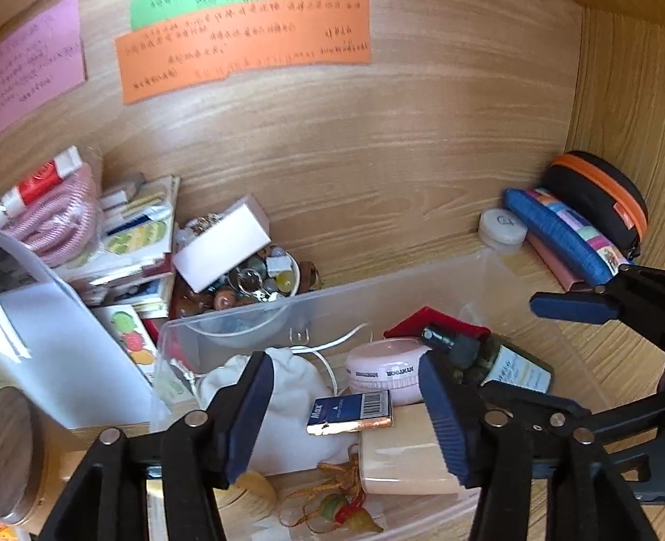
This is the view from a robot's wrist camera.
Is it the case that the green spray bottle @ (506,364) is closer to the camera than the white box @ (223,247)?
Yes.
Estimate how far from the lens the white pouch @ (292,397) is.
18.6 cm.
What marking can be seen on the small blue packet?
A black-and-white barcode
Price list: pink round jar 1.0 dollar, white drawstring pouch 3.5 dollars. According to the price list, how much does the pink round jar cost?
The pink round jar costs 1.0 dollar.
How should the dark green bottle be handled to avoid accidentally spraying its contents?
Grip the body, not the nozzle
Length of the straight line joining the green spray bottle @ (506,364) and pixel (442,317)?
5.0 cm.
Give me the depth of the pink round case @ (383,371).
17.8 cm.
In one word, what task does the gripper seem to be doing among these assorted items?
Tidying
